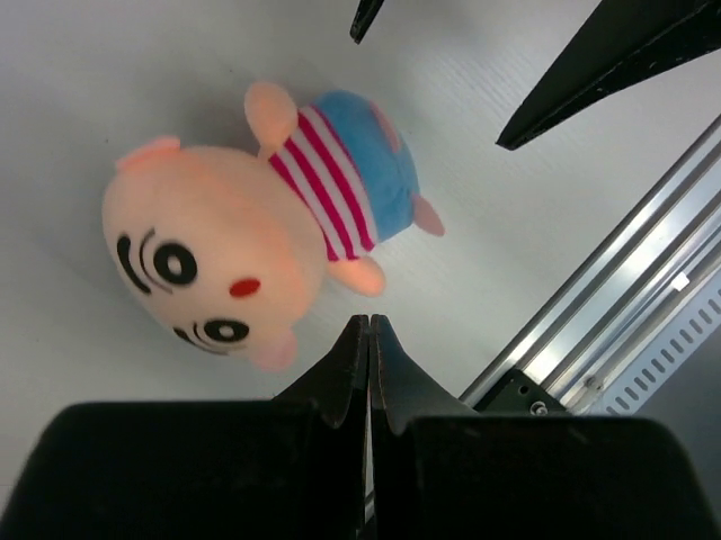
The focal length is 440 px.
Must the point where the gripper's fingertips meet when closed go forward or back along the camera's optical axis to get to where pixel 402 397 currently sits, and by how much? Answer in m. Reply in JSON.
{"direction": "back", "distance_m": 0.071}

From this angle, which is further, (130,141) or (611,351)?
(611,351)

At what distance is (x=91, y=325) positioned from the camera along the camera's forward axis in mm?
285

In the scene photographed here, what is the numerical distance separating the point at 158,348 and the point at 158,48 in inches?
7.36

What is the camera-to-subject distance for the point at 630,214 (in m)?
0.327

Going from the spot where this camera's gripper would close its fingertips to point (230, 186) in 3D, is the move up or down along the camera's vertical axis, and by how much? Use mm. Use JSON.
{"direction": "up", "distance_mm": 57}

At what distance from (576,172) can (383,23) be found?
0.167m

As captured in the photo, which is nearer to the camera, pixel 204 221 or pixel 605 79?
pixel 605 79

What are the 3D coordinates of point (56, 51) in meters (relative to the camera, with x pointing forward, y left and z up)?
(0.245, 0.174, 0.124)

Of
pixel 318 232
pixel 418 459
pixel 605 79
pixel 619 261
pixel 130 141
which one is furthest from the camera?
pixel 619 261

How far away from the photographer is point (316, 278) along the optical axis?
221mm

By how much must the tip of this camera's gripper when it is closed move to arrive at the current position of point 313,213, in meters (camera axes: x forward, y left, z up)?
(0.068, 0.027, 0.048)

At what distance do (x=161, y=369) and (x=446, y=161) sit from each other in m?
0.240

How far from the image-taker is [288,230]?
0.206 meters

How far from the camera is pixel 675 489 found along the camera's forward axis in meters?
0.030

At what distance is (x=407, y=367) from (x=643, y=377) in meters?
0.353

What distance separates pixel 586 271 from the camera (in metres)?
0.332

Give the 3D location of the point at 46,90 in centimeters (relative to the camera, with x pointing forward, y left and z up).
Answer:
(24.9, 18.3, 10.3)

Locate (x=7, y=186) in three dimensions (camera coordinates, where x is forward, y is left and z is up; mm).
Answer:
(258, 213, 50)

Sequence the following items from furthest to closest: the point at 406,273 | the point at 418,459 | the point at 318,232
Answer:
the point at 406,273, the point at 318,232, the point at 418,459

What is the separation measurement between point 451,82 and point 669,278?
9.18 inches

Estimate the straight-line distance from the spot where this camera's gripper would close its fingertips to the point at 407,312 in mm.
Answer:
170

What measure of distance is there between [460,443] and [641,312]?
38.0cm

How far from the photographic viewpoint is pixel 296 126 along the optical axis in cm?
21.5

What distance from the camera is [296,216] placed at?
0.209m

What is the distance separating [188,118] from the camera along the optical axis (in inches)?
10.38

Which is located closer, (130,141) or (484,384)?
(130,141)
